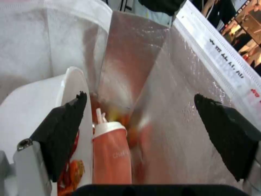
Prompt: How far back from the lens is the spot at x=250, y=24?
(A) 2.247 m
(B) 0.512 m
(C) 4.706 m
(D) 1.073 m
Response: (D) 1.073 m

